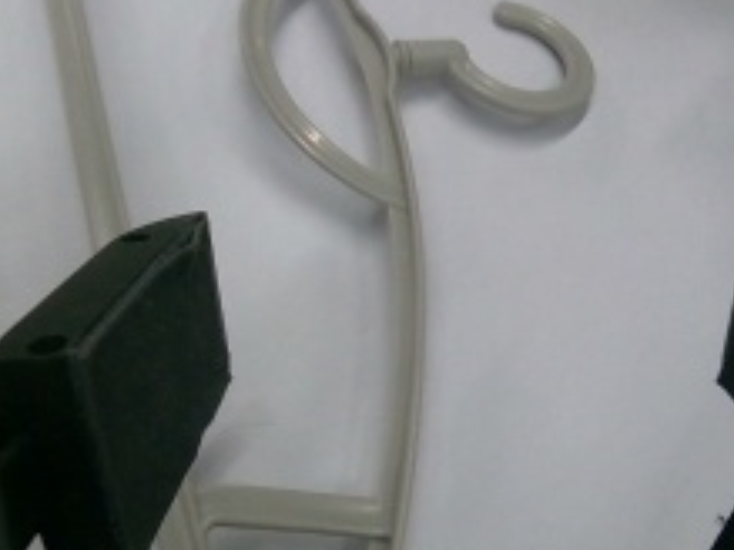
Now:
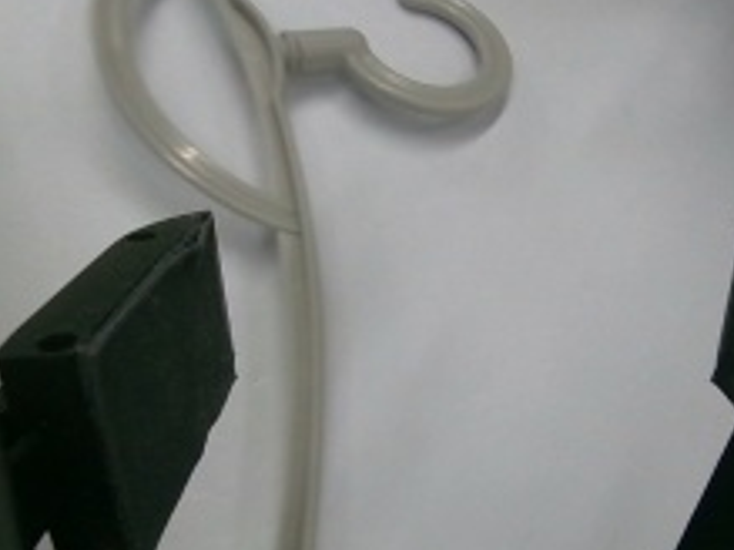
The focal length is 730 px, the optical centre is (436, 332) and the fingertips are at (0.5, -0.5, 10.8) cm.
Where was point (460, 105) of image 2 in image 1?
[547, 108]
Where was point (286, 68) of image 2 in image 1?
[398, 72]
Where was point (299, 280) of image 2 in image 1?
[406, 251]
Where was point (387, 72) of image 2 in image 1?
[484, 77]
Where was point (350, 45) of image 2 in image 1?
[453, 53]
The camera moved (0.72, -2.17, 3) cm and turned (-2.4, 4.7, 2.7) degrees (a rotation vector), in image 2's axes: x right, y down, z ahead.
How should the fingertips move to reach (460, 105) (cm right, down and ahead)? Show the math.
Same point in image 1: (547, 108)
Lens distortion: small
Corrected for the turn = (547, 108) rotated by (2.4, -4.7, -2.7) degrees = (476, 73)
Disparity in y = 73 - 105 = -32 px
Pixels from centre = 73 - 332 = -259 px
Depth = (focal length * move down - pixels from centre * move ahead) / disparity = (730 * (-2.17) - (-259) * 3) / (-32) = (-1584.1 - (-777)) / (-32) = -807.1 / (-32) = 25.2 cm
Right of the camera = (x - centre x) * depth / focal length = (460 - 436) * 25.2 / 730 = 0.8 cm
Down from the camera = (y - centre y) * depth / focal length = (105 - 332) * 25.2 / 730 = -7.8 cm
Offset = (right, down, depth) - fingertips = (0.8, -7.8, 25.2) - (0.5, -0.5, 10.8) = (0.3, -7.3, 14.4) cm
Would the fingertips close on that exact spot? no
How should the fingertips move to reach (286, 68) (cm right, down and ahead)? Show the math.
Same point in image 1: (398, 72)
Lens distortion: small
Corrected for the turn = (398, 72) rotated by (2.4, -4.7, -2.7) degrees = (323, 38)
Disparity in x = 323 - 286 = 37 px
Pixels from centre = 323 - 436 = -113 px
Depth = (focal length * move right - pixels from centre * move ahead) / disparity = (730 * 0.72 - (-113) * 3) / 37 = (525.6 - (-339)) / 37 = 864.6 / 37 = 23.4 cm
Right of the camera = (x - centre x) * depth / focal length = (286 - 436) * 23.4 / 730 = -4.8 cm
Down from the camera = (y - centre y) * depth / focal length = (68 - 332) * 23.4 / 730 = -8.5 cm
Offset = (right, down, depth) - fingertips = (-4.8, -8.5, 23.4) - (0.5, -0.5, 10.8) = (-5.3, -8.0, 12.6) cm
Would the fingertips close on that exact spot? no
